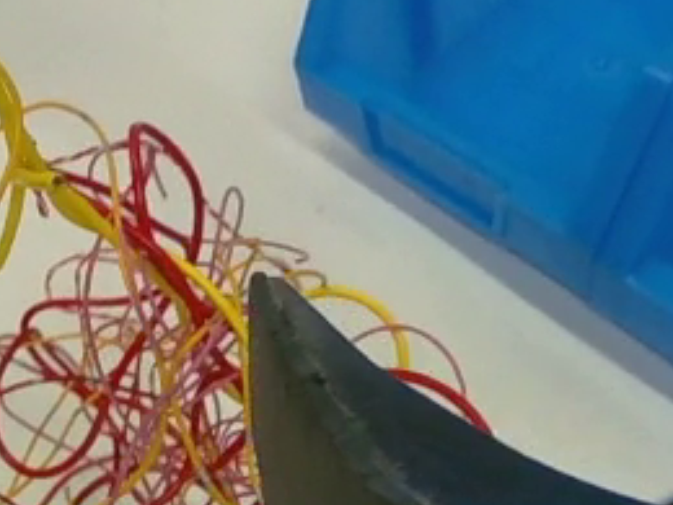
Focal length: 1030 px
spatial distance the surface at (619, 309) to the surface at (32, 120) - 306 millimeters
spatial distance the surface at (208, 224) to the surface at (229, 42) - 116 millimeters
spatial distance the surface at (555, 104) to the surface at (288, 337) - 385 millimeters
